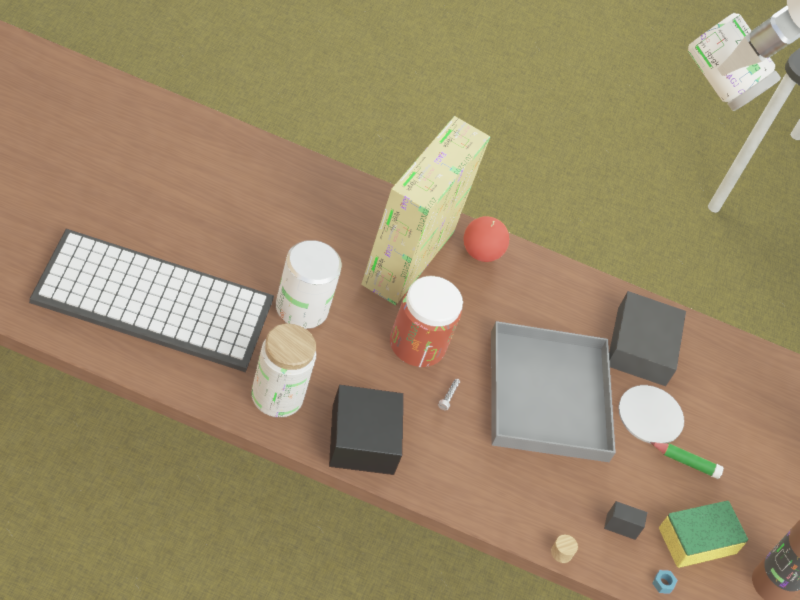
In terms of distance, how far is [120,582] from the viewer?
96.36 inches

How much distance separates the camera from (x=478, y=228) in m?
2.062

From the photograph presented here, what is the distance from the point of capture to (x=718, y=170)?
3.383 m

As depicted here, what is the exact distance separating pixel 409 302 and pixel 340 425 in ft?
0.634

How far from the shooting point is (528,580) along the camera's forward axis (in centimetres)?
261.8

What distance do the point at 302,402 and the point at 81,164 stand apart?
0.498 metres

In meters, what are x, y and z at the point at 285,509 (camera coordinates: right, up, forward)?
(-0.209, -0.383, 2.599)

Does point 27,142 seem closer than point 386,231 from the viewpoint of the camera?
No

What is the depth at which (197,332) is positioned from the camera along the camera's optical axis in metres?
1.900

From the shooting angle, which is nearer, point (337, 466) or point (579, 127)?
point (337, 466)

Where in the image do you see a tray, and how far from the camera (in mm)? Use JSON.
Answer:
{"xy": [551, 392], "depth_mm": 1981}

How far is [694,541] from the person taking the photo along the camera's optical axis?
1.841 meters

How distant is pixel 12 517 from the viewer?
247.7cm

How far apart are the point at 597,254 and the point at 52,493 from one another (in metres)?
1.298

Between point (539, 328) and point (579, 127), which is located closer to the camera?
point (539, 328)

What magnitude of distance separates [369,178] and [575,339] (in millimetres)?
401

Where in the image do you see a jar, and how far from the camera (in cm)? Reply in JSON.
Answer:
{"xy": [284, 370], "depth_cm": 178.0}

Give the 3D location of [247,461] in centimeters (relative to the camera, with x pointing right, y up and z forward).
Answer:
(-28.3, -30.0, 264.2)

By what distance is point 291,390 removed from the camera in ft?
5.946
